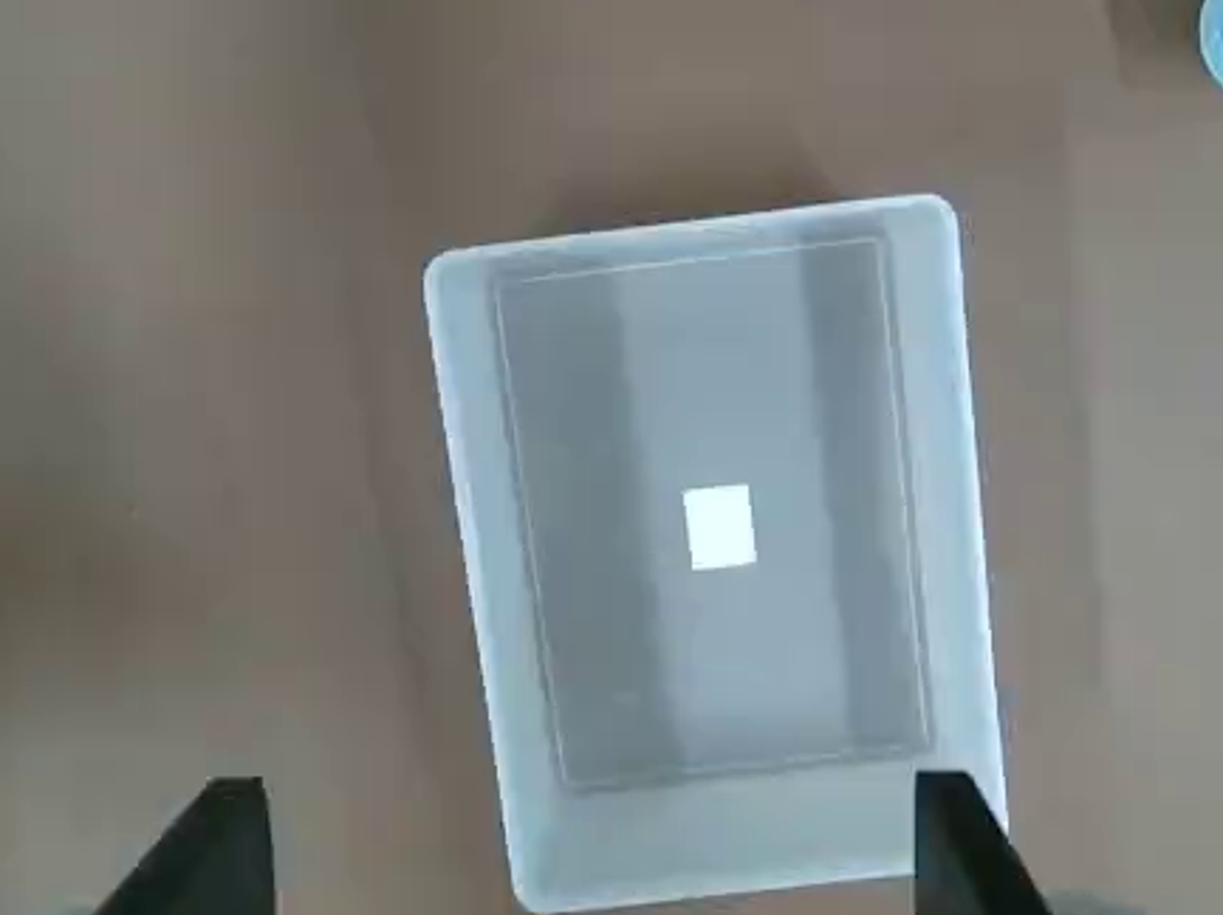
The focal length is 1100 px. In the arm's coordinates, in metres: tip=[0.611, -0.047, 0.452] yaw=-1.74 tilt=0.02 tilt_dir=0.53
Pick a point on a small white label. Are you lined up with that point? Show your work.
Small white label: at (718, 512)
Where the gripper would land: (660, 416)
Error right in the image ≈ 0.031 m
Error up in the image ≈ -0.052 m
Image right, in the arm's axes = (cos(yaw), sin(yaw)) = (cos(-1.74), sin(-1.74)) = (-0.168, -0.986)
Image up, in the arm's axes = (-sin(yaw), cos(yaw)) = (0.986, -0.168)
Move = error right * image right + error up * image up = 0.031 * (-0.168, -0.986) + (-0.052) * (0.986, -0.168) = (-0.056, -0.022) m
Target = tip + move = (0.611, -0.047) + (-0.056, -0.022) = (0.555, -0.069) m
Distance to move = sqrt((-0.056)^2 + (-0.022)^2) = 0.060 m
Lined up (within 0.02 m)? 0.060 >= 0.02, so no
